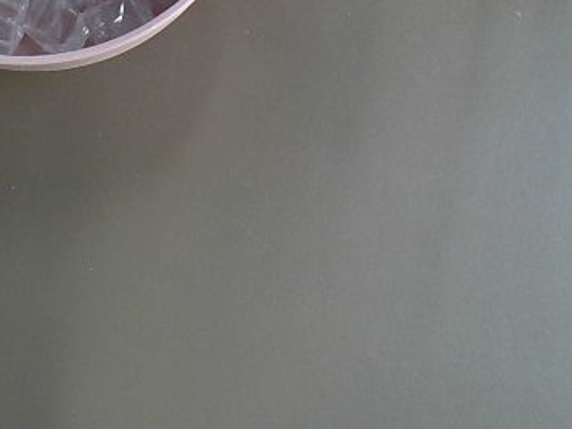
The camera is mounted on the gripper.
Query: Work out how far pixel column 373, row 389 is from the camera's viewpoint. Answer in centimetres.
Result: Roughly 39.3 centimetres
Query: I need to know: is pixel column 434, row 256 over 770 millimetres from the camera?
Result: No
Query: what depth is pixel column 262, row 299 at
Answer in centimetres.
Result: Roughly 38.6 centimetres
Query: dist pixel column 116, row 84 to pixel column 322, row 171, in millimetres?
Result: Roughly 116 millimetres
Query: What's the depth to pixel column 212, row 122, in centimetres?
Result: Roughly 38.9 centimetres
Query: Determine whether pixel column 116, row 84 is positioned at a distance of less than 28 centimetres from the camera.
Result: No
